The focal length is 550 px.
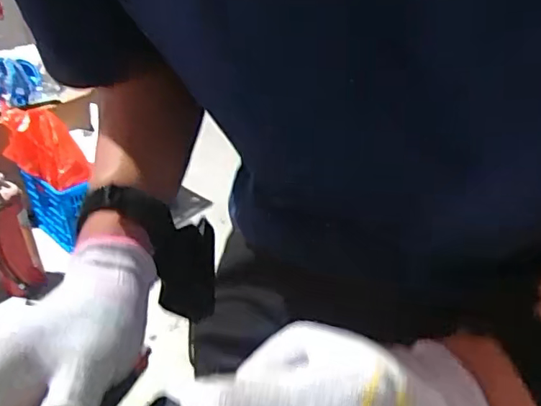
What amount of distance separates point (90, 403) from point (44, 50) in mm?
227

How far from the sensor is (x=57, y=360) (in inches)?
9.64

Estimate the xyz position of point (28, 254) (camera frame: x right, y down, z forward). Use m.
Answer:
(-0.732, 0.156, 1.615)

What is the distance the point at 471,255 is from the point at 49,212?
1743 millimetres

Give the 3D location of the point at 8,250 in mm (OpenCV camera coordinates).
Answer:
(-767, 140, 1561)

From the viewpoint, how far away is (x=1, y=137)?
1.859 metres

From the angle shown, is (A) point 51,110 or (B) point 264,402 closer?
(B) point 264,402

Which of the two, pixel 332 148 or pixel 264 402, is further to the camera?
pixel 332 148

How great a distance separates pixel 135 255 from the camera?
0.305 metres

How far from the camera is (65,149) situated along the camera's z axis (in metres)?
1.796

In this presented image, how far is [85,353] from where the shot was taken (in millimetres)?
244

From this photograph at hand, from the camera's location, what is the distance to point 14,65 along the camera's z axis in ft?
7.251

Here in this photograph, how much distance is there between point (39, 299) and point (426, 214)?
5.231 feet

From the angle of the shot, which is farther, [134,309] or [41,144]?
[41,144]

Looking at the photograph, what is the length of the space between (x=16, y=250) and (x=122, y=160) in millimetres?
1412

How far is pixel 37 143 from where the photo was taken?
176.0 cm

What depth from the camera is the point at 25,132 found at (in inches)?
68.34

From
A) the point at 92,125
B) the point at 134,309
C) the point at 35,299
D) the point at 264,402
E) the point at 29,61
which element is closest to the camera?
the point at 264,402

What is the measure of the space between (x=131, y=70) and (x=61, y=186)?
152.9 centimetres

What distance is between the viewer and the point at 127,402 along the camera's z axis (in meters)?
0.290

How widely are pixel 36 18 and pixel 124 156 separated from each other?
101 mm

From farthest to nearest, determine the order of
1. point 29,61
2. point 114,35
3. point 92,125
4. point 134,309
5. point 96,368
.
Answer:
point 29,61, point 92,125, point 114,35, point 134,309, point 96,368

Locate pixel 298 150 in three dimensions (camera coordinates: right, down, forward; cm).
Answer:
(1.8, -3.4, 35.4)
